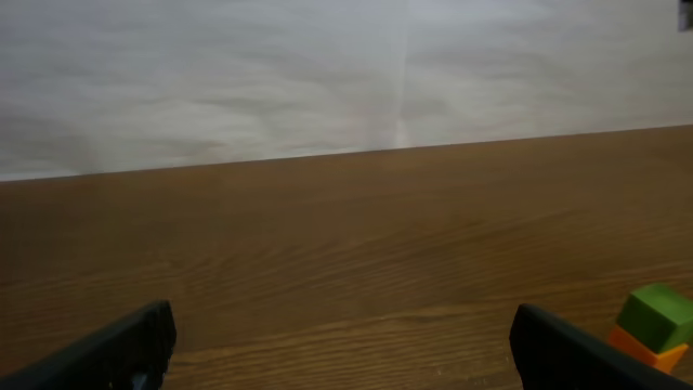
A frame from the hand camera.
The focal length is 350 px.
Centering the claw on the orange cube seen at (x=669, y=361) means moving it 8.0 inches right and 4.6 inches down.
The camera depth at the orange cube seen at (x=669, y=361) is 8.7 inches.
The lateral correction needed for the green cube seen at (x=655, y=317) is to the right.
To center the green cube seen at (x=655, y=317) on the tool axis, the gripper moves 7.4 inches right and 3.4 inches down.
